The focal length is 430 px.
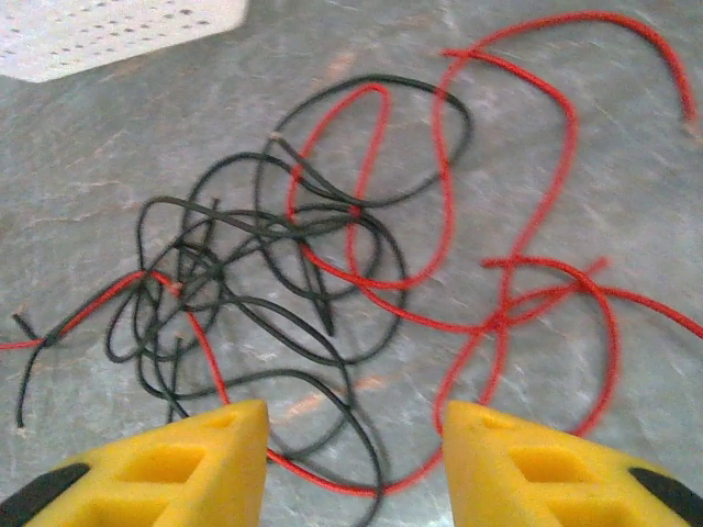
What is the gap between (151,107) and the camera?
28.1 cm

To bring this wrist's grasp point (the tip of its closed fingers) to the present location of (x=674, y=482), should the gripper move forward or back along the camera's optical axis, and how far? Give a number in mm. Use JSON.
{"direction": "back", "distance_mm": 33}

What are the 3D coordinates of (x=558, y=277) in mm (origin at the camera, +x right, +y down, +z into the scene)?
(84, 7, 177)

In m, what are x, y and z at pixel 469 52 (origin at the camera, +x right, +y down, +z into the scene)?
(0.055, -0.100, 0.206)

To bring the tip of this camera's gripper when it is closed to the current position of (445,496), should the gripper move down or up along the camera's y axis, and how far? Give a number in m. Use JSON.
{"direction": "down", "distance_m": 0.064}

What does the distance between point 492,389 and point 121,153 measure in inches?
10.55

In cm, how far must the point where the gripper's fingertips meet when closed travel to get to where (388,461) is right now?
11.1

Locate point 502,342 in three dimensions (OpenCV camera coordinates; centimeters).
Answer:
(6.1, 3.4, 17.7)

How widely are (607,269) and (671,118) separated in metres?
0.07

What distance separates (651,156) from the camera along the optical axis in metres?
0.17

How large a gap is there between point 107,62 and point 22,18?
0.215ft

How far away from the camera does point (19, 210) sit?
312 millimetres

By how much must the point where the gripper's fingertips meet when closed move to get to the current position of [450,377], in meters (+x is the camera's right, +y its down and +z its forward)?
(0.040, 0.015, 0.091)

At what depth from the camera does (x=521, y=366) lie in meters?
0.18

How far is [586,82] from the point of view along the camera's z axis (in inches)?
7.34

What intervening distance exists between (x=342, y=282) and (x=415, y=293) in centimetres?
3.7

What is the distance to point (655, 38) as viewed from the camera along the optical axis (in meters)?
0.18

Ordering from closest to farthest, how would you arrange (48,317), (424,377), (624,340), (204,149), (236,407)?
(236,407), (624,340), (424,377), (204,149), (48,317)

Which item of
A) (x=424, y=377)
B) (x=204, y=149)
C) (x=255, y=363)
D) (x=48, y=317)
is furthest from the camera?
(x=48, y=317)

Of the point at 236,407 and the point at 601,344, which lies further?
the point at 601,344

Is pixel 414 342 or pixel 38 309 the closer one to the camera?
pixel 414 342

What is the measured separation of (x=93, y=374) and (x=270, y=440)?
0.422 feet

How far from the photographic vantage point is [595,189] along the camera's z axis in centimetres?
17.8

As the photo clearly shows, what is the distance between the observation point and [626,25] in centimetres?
18.4

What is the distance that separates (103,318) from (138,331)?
3.0 cm

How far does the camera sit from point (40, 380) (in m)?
0.27
